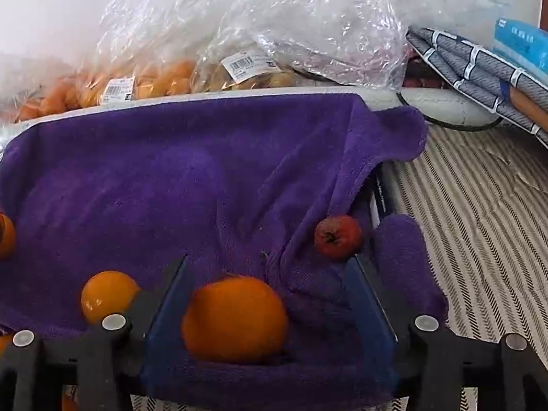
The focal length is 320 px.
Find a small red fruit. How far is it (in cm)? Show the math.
Position in the image: (337, 237)
Opposite edges: (314, 237), (362, 237)
Size in the image = 362 - 314 = 48 px
Real size ≈ 2.4 cm
Distance from the camera = focal length × real size / size in the image = 320 × 2.4 / 48 = 16.0 cm
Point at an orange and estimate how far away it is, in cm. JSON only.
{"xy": [108, 292], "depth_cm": 13.1}
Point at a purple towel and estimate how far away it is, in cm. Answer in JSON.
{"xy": [227, 183], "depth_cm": 21.7}
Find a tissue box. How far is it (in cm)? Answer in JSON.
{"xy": [515, 37], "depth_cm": 26.3}
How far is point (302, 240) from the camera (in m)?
0.170
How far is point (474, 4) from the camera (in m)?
0.183
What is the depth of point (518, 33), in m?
0.253
